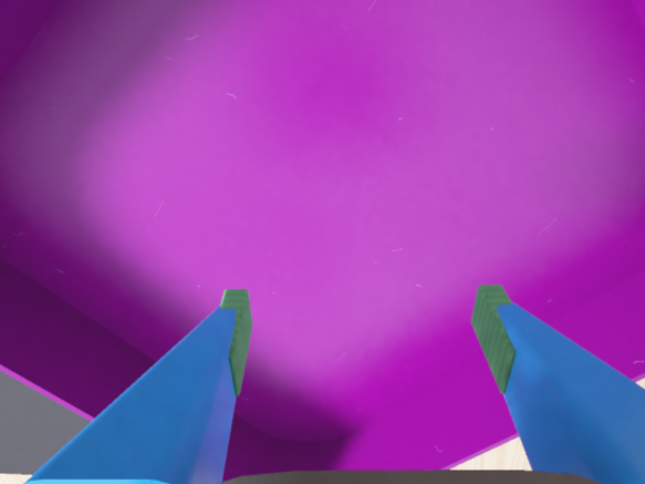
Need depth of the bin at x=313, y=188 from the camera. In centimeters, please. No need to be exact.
21 centimeters

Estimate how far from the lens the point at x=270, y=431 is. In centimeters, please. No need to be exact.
30 centimeters

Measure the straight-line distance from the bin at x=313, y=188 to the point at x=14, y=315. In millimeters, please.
156 millimeters

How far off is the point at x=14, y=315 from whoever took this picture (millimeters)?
212 millimeters

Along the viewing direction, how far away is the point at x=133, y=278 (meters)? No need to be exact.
0.23 meters

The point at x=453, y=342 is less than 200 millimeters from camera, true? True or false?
false

